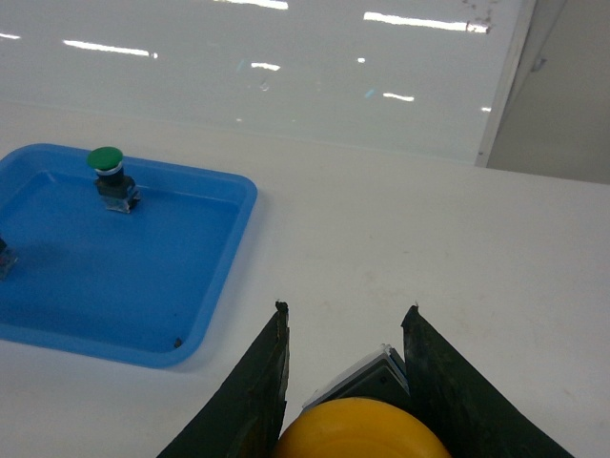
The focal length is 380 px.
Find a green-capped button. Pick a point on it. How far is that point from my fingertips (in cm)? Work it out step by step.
Where the fingertips would meet: at (343, 325), depth ≈ 10.1 cm
Green-capped button: at (105, 157), depth ≈ 42.3 cm
Forward = object depth − fingertip depth = 42.3 − 10.1 = 32.2 cm
Right of the fingertips ≈ -23.4 cm
Down from the fingertips ≈ -11.3 cm
Straight-line distance = √(forward² + right² + down²) = √(32.2² + (-23.4)² + (-11.3)²) = 41.4 cm
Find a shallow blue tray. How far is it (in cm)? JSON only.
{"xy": [111, 285], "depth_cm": 40.1}
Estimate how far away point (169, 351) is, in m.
0.330
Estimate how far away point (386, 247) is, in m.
0.477
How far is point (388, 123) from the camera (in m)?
0.602
